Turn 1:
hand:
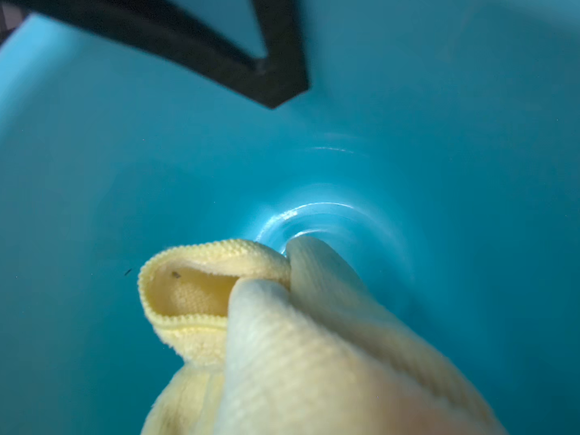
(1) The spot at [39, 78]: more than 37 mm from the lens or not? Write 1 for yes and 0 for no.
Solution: 1
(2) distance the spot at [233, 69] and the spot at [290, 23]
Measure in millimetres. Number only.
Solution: 20
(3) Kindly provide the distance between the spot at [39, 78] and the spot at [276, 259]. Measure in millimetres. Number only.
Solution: 81
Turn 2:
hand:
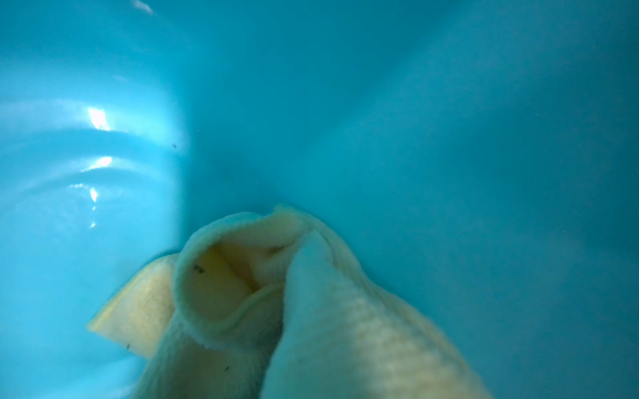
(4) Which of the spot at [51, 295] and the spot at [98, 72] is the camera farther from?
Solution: spot at [51, 295]
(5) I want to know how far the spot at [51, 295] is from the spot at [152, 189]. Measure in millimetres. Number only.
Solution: 59
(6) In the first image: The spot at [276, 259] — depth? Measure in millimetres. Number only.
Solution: 88
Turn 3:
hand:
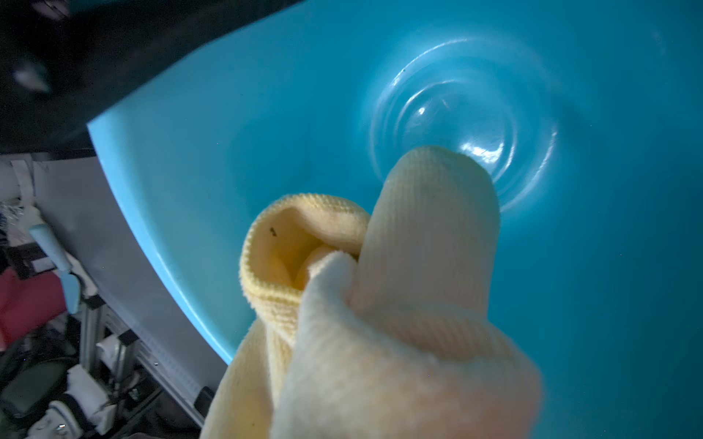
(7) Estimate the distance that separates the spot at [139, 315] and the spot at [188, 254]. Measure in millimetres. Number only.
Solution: 594
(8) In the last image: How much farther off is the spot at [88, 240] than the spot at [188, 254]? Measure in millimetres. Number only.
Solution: 419
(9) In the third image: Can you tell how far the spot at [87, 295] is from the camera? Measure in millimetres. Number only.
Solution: 562
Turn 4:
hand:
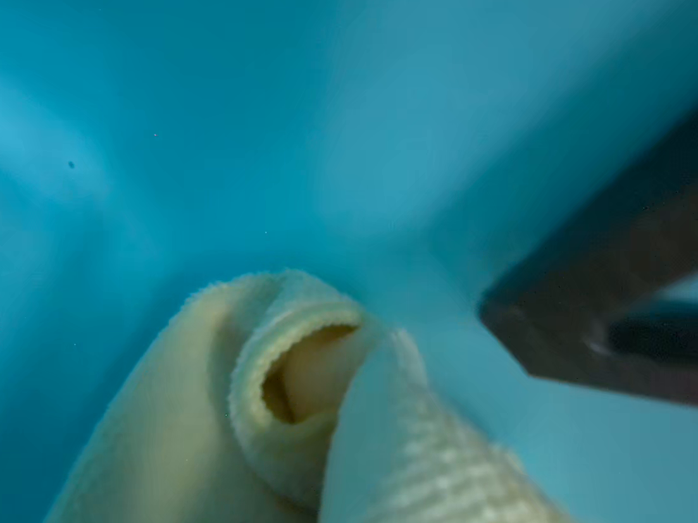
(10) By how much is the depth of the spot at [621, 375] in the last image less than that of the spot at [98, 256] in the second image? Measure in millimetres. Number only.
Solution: 29
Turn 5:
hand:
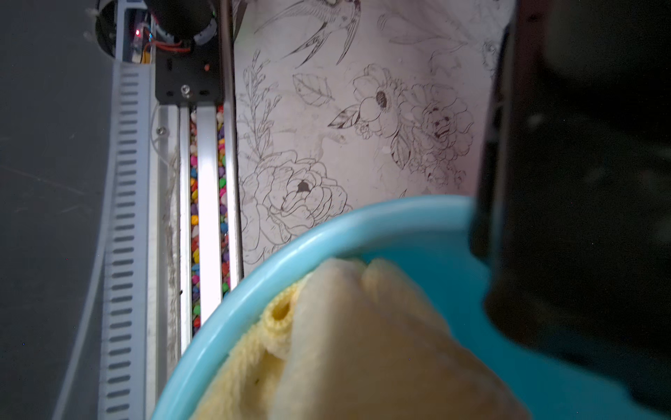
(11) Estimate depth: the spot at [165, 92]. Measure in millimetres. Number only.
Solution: 271
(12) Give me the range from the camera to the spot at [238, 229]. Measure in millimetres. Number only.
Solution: 261
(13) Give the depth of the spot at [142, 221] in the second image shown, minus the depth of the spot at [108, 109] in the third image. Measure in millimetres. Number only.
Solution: 25
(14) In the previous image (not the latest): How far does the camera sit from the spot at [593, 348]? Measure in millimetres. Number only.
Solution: 61
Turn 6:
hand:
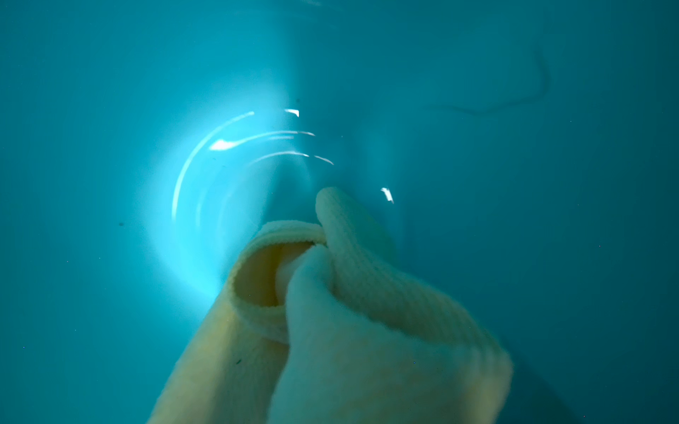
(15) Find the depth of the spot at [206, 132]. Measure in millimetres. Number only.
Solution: 99
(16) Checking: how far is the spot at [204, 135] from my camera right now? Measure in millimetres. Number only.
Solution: 99
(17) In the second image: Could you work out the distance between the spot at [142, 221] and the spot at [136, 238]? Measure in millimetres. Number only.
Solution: 8
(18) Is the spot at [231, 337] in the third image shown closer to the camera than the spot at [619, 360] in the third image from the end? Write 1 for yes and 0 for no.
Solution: 0
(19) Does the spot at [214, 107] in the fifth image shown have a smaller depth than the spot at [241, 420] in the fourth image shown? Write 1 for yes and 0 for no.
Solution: 0
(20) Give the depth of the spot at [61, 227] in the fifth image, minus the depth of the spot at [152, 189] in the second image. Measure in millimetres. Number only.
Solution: 152
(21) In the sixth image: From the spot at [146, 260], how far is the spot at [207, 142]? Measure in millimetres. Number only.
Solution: 57
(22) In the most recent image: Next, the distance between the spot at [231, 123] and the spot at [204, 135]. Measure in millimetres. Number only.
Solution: 12
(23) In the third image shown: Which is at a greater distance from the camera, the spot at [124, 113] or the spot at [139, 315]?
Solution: spot at [139, 315]
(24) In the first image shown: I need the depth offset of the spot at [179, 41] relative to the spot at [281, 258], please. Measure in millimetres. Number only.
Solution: -21
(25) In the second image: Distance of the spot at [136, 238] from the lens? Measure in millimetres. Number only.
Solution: 89
